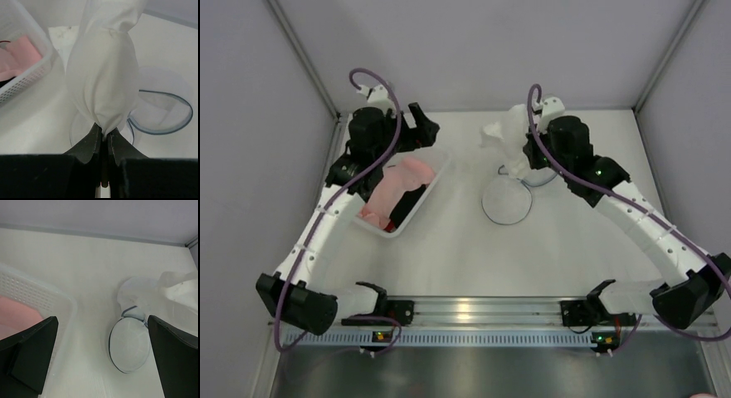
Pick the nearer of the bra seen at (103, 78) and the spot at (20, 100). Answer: The bra seen at (103, 78)
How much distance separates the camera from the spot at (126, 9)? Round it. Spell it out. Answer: Eleven centimetres
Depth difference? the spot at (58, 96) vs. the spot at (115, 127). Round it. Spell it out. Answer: Thirty-six centimetres
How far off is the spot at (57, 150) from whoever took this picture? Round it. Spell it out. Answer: Forty-three centimetres
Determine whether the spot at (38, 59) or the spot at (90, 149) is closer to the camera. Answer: The spot at (90, 149)
